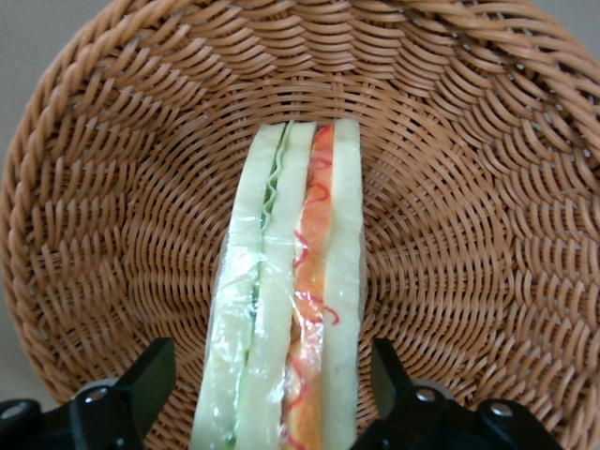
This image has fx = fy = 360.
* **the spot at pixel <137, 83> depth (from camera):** 16cm
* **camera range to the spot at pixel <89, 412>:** 10cm
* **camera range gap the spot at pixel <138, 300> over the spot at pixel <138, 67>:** 7cm
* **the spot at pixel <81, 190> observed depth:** 18cm
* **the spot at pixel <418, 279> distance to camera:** 20cm
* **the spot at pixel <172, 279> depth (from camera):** 21cm
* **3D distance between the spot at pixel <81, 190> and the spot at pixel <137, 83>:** 6cm
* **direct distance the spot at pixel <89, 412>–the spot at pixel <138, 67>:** 13cm
